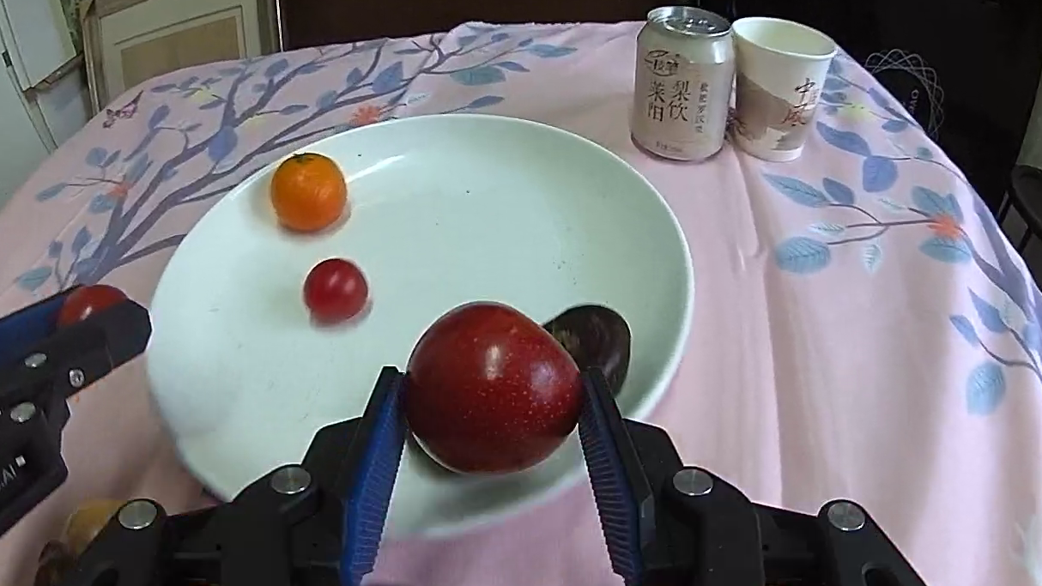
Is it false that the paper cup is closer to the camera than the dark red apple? yes
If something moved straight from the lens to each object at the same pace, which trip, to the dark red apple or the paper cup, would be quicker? the dark red apple
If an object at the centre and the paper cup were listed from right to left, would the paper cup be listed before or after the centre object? before
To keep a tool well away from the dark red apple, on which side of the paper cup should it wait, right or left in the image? right
